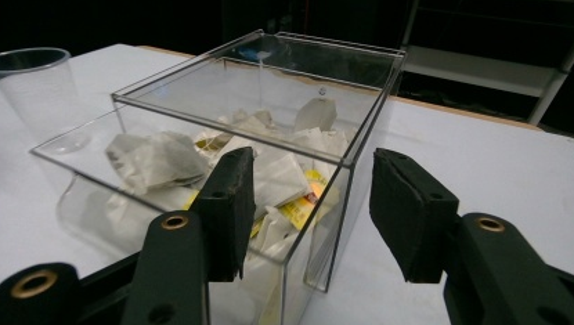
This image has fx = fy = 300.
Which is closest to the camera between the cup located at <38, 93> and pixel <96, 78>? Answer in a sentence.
Measured from the camera, the closer of the cup located at <38, 93> and pixel <96, 78> is the cup located at <38, 93>.
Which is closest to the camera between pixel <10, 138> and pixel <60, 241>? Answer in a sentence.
Measured from the camera, the closer of pixel <10, 138> and pixel <60, 241> is pixel <60, 241>.
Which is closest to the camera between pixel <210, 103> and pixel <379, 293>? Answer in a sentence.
Measured from the camera, the closer of pixel <210, 103> and pixel <379, 293> is pixel <379, 293>.
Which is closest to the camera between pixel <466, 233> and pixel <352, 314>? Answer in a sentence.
Measured from the camera, the closer of pixel <466, 233> and pixel <352, 314> is pixel <466, 233>.
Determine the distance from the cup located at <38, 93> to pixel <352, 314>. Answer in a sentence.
The straight-line distance between the cup located at <38, 93> and pixel <352, 314> is 329 mm.
